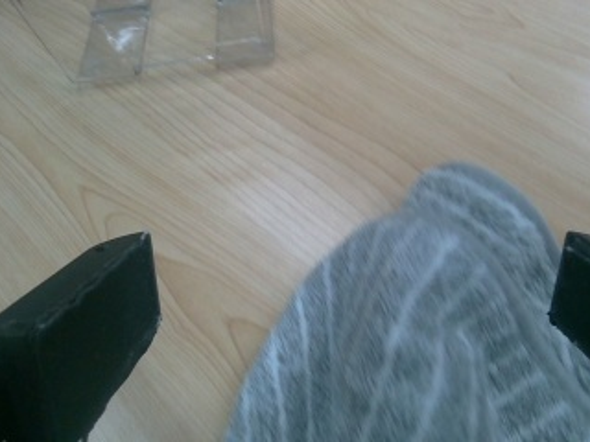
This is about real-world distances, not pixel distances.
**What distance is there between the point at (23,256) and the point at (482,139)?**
About 27.2 cm

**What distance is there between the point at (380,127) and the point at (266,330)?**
About 13.8 cm

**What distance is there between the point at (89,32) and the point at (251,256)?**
About 24.4 cm

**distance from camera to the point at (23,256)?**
About 23.1 cm

